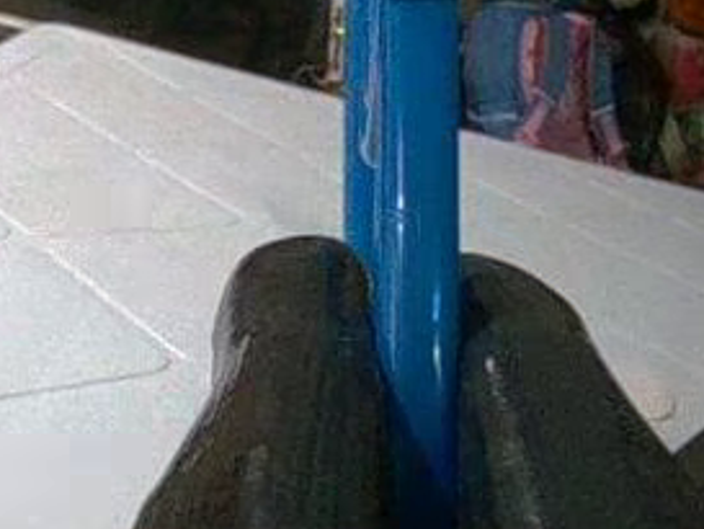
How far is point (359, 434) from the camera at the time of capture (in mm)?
68

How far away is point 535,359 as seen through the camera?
0.241 feet

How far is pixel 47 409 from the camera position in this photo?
1.130 ft

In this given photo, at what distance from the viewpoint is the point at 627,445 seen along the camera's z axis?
2.65 inches

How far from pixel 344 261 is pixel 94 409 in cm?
28.2

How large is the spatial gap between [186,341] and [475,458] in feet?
1.14

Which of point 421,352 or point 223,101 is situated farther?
point 223,101

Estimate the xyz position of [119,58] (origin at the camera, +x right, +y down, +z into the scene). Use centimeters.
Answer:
(-17.4, -15.4, 77.0)

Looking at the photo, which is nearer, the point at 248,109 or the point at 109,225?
the point at 109,225

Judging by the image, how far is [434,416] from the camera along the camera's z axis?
74mm

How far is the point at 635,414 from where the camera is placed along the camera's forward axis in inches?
2.85

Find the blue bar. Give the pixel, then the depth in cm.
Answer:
(411, 73), 7.9 cm

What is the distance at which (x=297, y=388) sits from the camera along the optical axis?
70mm

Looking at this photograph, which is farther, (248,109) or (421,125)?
(248,109)

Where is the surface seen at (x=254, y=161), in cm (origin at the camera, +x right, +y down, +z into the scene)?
(-6.0, -6.3, 63.3)

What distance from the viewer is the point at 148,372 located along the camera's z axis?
38.0 centimetres

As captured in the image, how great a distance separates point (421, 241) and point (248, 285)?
0.055 ft
